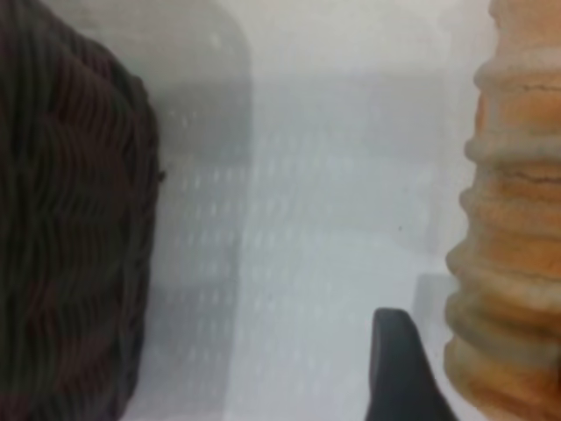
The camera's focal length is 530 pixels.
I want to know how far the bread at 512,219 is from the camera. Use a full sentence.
The camera sees the bread at 512,219 at a depth of 12 cm.
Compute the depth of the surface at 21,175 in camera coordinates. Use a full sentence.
The surface at 21,175 is at a depth of 12 cm.
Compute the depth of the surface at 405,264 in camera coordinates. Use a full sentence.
In this image, the depth of the surface at 405,264 is roughly 17 cm.
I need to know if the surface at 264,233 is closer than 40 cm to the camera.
yes
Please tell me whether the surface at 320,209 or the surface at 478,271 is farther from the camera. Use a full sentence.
Measured from the camera, the farther of the surface at 320,209 and the surface at 478,271 is the surface at 320,209.
